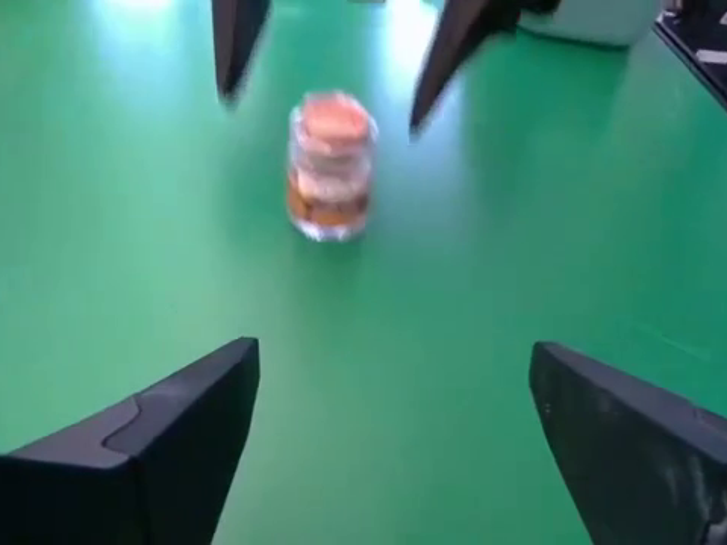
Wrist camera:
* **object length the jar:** 0.066 m
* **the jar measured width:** 0.036 m
